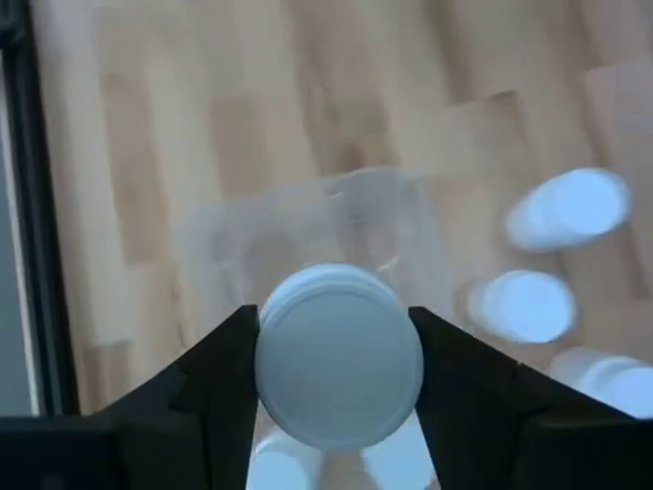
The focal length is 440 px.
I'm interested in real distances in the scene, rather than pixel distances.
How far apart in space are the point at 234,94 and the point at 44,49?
0.576ft

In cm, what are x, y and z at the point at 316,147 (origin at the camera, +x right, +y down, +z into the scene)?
(-0.8, -7.1, 32.4)

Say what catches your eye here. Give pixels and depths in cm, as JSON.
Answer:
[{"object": "round cap", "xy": [339, 346], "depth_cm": 8.9}]

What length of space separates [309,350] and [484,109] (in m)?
0.278

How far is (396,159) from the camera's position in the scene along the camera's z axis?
12.49 inches

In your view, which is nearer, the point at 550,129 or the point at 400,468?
the point at 400,468

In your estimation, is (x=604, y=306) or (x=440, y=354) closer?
(x=440, y=354)

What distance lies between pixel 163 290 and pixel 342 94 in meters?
0.196

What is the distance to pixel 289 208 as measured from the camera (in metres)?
0.321

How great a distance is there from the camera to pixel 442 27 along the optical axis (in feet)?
1.064

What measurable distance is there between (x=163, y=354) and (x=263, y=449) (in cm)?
12.4

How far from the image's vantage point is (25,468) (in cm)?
3.4

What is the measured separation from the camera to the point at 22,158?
33.4 cm

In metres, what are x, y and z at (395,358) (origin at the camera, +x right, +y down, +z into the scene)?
(0.014, 0.023, 0.089)

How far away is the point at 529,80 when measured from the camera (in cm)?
31.5

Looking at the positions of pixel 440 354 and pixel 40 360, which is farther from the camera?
pixel 40 360

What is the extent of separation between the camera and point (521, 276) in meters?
0.239

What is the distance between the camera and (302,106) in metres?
0.328
